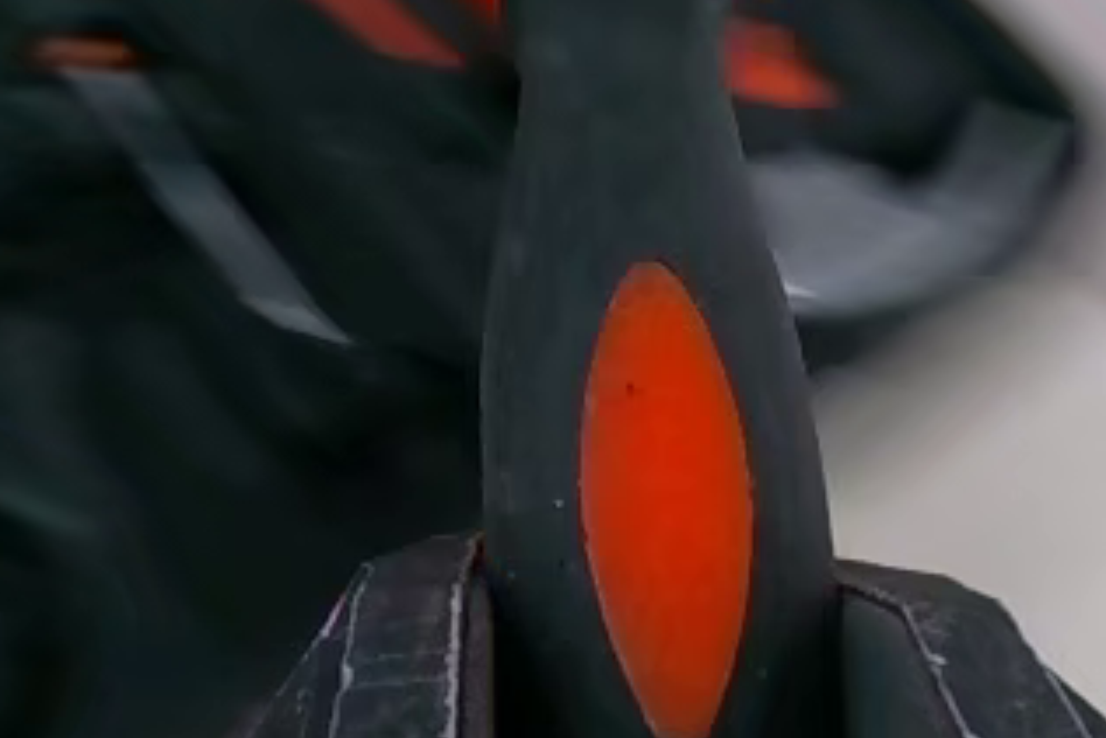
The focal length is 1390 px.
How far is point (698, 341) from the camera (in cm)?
9.7
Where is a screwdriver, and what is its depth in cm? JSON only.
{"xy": [659, 547], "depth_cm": 9.2}
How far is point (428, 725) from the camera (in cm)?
7.3
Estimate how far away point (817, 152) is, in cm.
27.7
